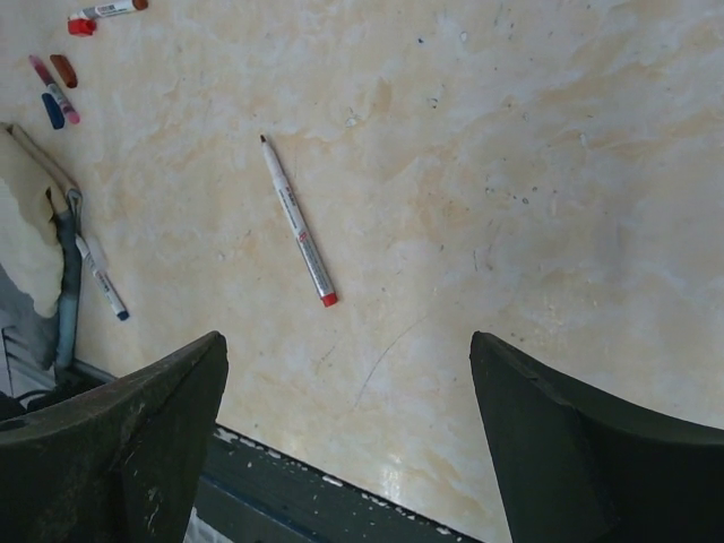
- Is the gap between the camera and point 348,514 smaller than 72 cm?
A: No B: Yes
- B
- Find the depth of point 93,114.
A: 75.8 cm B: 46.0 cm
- B
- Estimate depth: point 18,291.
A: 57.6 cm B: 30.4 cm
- A
